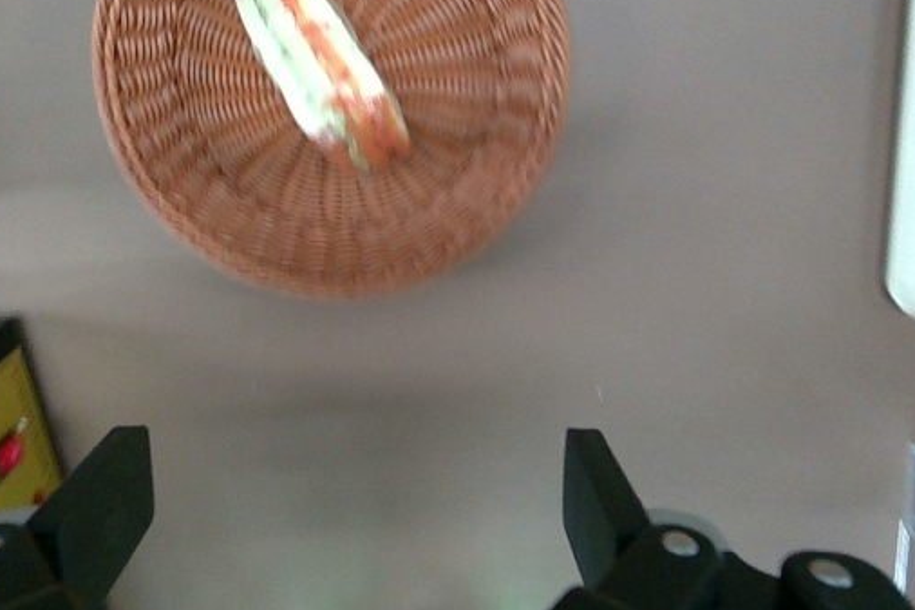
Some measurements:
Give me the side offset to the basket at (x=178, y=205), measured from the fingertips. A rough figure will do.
left: 14cm
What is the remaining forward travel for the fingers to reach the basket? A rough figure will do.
31cm
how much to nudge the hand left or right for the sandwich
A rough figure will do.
left: 4cm
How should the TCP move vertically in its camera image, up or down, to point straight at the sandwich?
up
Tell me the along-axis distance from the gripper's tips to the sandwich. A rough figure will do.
24cm
